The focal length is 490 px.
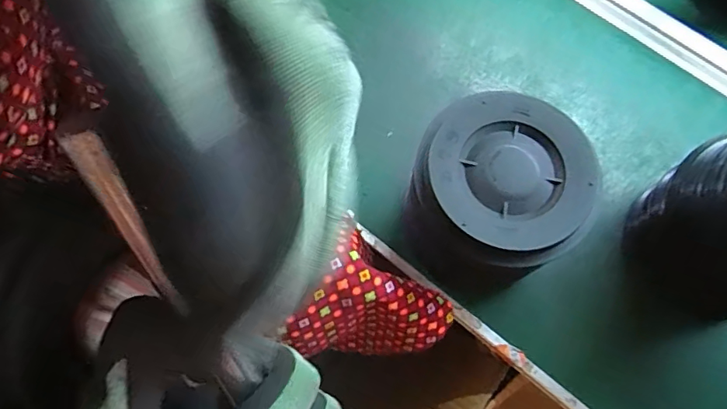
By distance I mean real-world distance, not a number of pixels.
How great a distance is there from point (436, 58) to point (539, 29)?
115 mm

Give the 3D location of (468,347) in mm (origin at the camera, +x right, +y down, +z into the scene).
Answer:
(139, 188, 640)

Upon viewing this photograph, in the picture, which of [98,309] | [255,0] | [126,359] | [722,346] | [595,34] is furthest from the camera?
[595,34]

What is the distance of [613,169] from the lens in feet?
1.468

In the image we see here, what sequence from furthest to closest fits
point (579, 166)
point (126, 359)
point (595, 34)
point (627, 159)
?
point (595, 34) → point (627, 159) → point (579, 166) → point (126, 359)

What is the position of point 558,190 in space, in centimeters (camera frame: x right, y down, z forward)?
(12.8, -0.9, 31.9)

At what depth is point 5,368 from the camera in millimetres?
188

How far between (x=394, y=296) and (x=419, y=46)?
0.880 feet

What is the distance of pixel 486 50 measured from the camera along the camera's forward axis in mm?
489

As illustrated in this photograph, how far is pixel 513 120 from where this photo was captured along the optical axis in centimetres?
33.1

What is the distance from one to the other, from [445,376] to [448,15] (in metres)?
0.443

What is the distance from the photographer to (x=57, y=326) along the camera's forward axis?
0.656 ft

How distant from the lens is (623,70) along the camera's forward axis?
0.483 metres

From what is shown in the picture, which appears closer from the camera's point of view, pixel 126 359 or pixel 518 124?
pixel 126 359

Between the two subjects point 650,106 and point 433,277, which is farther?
point 650,106

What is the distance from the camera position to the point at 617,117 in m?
0.467

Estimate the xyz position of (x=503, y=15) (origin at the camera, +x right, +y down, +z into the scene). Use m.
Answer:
(0.145, -0.194, 0.500)

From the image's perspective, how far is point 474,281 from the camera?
0.414 metres

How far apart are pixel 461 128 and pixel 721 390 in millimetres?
311

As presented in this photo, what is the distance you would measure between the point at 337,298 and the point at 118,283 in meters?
0.148

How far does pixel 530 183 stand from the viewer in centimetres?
32.0

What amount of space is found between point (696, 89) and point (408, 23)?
291mm

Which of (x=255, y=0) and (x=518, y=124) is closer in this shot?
(x=255, y=0)
